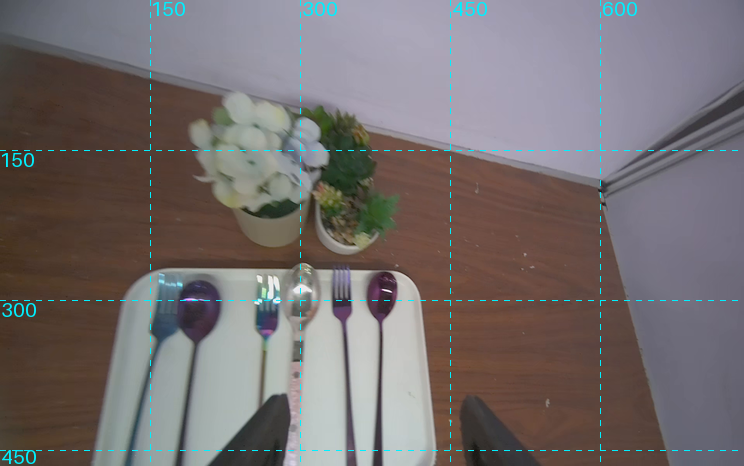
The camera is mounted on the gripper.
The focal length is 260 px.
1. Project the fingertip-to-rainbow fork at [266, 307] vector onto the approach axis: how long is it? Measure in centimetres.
Approx. 16.4 centimetres
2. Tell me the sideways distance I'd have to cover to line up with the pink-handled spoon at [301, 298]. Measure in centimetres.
Left 7.5 centimetres
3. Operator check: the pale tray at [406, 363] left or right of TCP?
Right
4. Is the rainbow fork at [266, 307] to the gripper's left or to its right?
Left
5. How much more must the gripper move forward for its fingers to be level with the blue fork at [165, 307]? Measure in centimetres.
Approx. 14.1 centimetres
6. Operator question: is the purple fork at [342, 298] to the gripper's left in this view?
Yes
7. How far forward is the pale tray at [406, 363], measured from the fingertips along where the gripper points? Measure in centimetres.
Approx. 16.3 centimetres
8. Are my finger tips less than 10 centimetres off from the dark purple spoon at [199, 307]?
No
